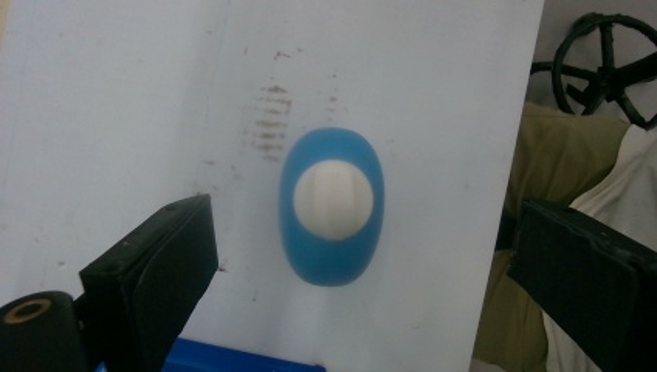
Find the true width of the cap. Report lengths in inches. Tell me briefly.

1.3 inches or so.

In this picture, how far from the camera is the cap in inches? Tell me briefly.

Close to 5.1 inches.

